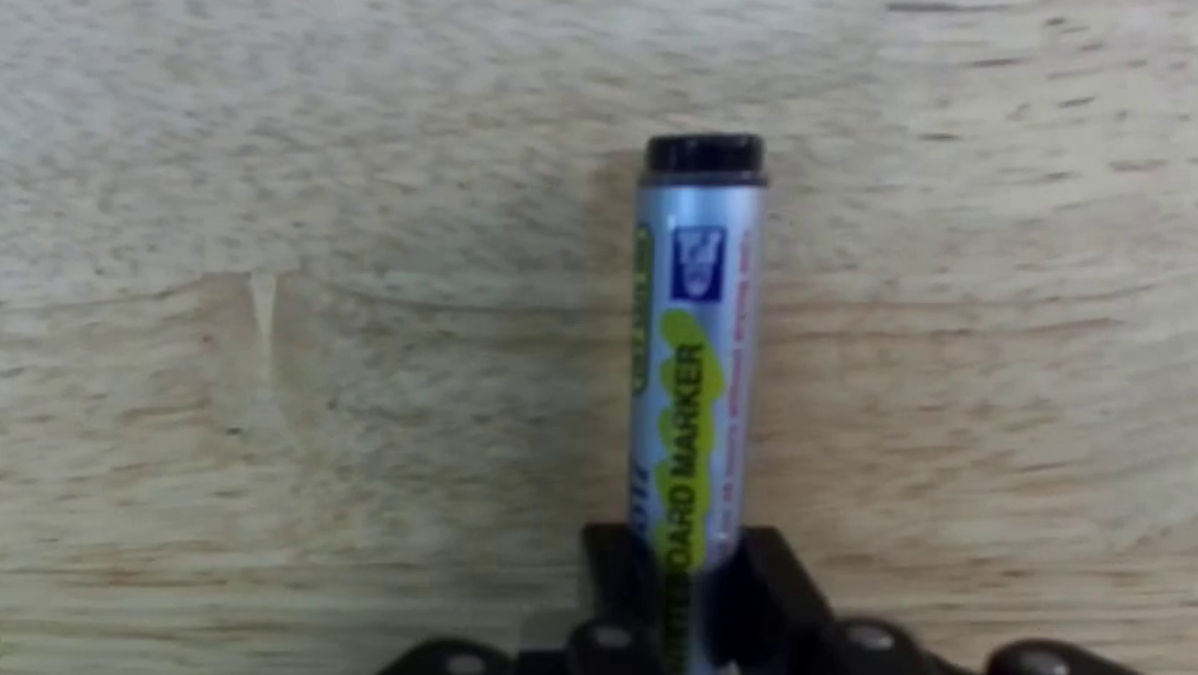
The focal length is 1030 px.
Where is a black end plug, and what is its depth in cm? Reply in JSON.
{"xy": [705, 157], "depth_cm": 13.8}
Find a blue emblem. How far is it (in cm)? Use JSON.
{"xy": [698, 264], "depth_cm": 14.2}
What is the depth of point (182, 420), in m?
0.17
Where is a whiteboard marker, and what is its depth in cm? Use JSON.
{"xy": [687, 430], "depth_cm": 15.0}
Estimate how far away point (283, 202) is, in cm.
16.5
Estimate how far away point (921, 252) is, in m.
0.17
